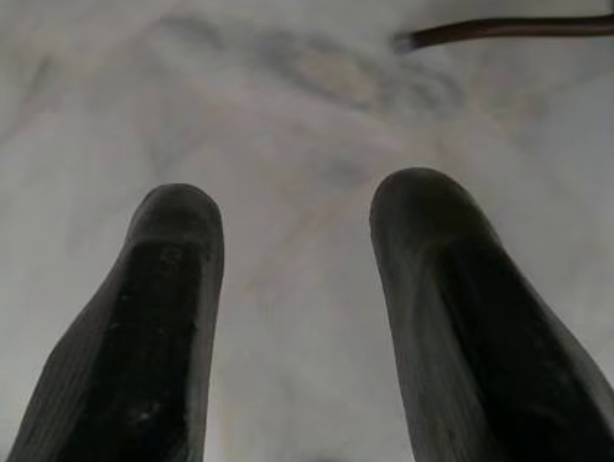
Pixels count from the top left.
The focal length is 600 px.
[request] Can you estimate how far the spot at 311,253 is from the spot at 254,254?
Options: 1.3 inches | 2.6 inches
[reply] 2.6 inches
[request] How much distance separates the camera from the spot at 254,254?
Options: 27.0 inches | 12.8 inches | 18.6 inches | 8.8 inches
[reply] 27.0 inches
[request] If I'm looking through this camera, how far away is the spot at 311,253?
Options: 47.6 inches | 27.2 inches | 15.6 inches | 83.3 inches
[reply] 27.2 inches
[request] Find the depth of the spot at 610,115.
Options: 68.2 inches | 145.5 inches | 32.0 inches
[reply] 32.0 inches
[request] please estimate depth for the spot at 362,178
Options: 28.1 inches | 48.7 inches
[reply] 28.1 inches
